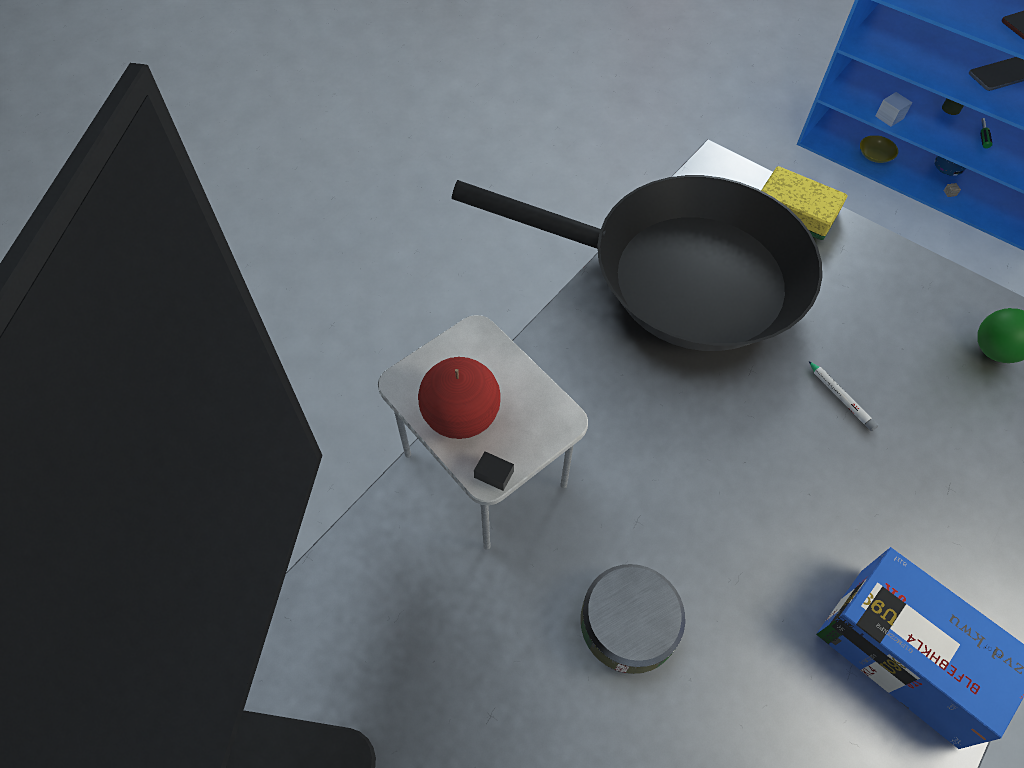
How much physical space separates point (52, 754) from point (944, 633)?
0.602m

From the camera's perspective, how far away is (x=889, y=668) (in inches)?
24.31

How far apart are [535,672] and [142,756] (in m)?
0.332

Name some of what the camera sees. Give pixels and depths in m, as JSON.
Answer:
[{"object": "can", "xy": [632, 618], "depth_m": 0.641}, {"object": "pan", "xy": [692, 257], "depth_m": 0.887}]

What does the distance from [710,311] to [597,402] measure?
17.2 cm

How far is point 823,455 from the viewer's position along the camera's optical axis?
76.0 cm

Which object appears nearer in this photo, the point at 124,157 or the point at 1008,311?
the point at 124,157

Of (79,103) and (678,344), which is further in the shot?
(79,103)

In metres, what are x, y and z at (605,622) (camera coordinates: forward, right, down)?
(0.639, 0.077, 0.196)

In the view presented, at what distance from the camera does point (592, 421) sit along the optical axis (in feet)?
2.553

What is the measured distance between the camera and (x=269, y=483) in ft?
1.727

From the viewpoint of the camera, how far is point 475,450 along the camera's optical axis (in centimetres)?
61.5

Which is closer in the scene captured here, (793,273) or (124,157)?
(124,157)

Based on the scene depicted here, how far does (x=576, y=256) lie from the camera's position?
180.0 cm

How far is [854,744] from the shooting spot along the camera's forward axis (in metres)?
0.624

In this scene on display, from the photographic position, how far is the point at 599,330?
83.7 centimetres

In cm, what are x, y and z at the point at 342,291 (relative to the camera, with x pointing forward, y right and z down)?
(174.1, -38.0, -20.7)

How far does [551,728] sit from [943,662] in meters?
0.308
